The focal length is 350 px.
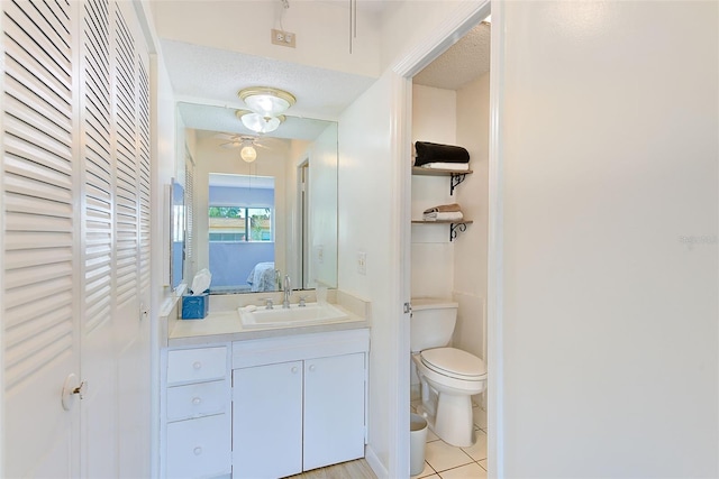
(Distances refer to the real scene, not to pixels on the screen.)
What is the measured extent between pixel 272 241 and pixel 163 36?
1327 mm

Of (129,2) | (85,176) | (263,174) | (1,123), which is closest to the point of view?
(1,123)

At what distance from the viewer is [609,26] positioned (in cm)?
79

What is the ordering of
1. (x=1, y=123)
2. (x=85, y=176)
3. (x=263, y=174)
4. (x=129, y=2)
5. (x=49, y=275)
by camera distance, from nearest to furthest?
1. (x=1, y=123)
2. (x=49, y=275)
3. (x=85, y=176)
4. (x=129, y=2)
5. (x=263, y=174)

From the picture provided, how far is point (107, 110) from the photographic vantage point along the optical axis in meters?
0.93

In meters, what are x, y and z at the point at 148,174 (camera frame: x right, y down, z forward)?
(-0.87, -0.27, 1.44)

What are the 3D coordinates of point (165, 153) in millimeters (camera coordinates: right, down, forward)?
(-974, -435, 1754)

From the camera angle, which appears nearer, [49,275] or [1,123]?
[1,123]

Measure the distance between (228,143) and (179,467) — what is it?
1.86 metres

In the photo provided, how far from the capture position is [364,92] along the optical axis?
2082 mm

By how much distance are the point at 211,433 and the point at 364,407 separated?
32.0 inches

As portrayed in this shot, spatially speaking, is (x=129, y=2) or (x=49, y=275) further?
(x=129, y=2)

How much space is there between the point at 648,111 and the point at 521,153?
318mm

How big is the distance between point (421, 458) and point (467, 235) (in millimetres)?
1509

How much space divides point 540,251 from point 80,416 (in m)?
1.15

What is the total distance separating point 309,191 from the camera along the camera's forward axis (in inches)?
101

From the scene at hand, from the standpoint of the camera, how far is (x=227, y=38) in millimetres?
1589

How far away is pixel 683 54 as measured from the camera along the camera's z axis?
66cm

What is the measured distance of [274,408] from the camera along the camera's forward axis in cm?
184

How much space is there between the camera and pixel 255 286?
238 cm

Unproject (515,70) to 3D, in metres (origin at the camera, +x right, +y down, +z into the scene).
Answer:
(0.46, -0.50, 1.03)

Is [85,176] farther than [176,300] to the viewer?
No

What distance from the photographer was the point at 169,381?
1.64 meters
